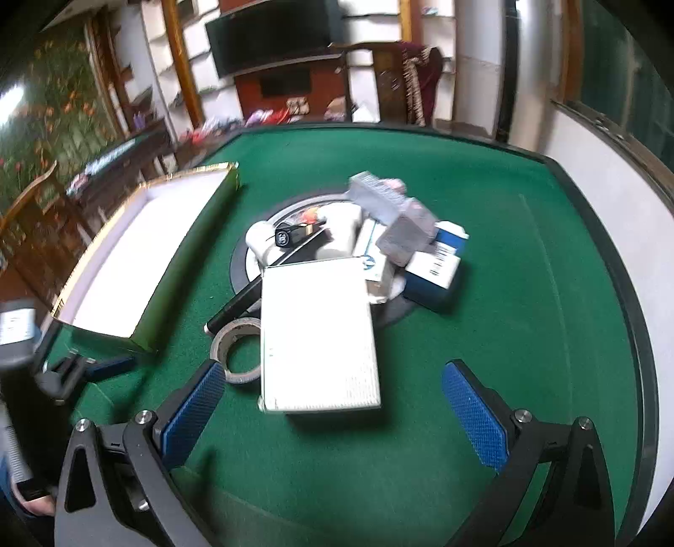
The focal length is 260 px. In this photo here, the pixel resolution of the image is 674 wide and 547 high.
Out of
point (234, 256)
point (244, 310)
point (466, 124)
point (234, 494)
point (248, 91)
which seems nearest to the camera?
point (234, 494)

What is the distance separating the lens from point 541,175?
37.0cm

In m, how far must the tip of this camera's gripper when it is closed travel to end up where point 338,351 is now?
0.021

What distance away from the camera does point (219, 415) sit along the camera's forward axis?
0.571 ft

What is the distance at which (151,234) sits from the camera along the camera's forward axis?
33.5 centimetres

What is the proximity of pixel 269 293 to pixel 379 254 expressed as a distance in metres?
0.110

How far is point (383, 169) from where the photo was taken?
0.383 meters

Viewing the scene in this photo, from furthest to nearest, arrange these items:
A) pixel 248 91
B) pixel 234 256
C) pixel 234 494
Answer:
1. pixel 248 91
2. pixel 234 256
3. pixel 234 494

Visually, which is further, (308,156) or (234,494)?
(308,156)

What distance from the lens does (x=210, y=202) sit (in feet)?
1.020

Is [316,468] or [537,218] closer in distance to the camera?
[316,468]

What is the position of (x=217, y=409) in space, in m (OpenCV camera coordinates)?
(-0.093, 0.099, 0.177)

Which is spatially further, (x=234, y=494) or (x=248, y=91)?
(x=248, y=91)

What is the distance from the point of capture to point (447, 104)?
4.822 feet

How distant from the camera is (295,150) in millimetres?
469

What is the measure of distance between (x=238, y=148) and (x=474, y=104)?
1843 millimetres

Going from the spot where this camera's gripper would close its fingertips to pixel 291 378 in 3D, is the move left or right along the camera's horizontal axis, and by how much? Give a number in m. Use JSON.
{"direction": "left", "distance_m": 0.026}

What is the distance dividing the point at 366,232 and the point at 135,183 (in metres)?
2.171

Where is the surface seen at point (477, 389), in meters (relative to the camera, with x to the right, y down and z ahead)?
(0.054, 0.039, 0.082)

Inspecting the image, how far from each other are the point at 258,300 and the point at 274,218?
13.1 cm

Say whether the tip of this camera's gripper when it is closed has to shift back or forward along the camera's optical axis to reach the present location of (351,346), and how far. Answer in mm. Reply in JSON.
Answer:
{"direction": "forward", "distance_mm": 23}

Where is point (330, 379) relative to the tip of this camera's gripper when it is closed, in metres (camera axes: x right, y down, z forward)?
(-0.003, 0.017, 0.014)

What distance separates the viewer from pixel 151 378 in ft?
0.638

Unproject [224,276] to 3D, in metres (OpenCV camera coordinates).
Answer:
(-0.120, -0.011, 0.267)

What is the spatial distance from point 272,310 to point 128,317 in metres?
0.220

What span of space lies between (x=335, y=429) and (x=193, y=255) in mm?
257

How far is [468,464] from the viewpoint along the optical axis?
0.437 feet
